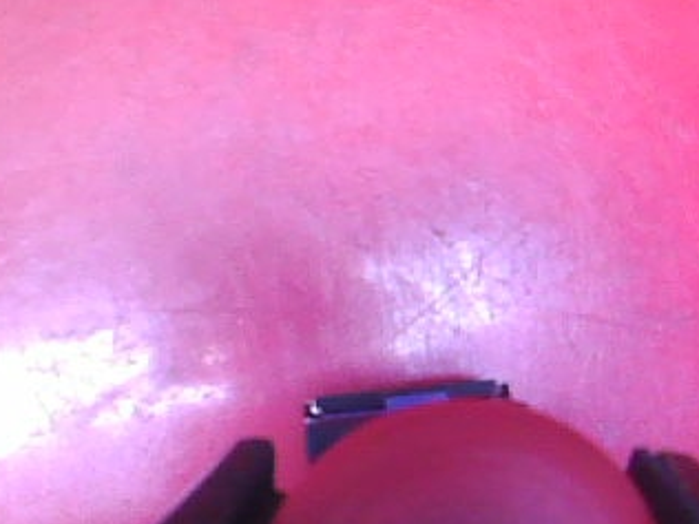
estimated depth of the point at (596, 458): 10.2 centimeters.
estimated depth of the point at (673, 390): 17.0 centimeters.
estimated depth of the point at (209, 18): 17.1 centimeters.
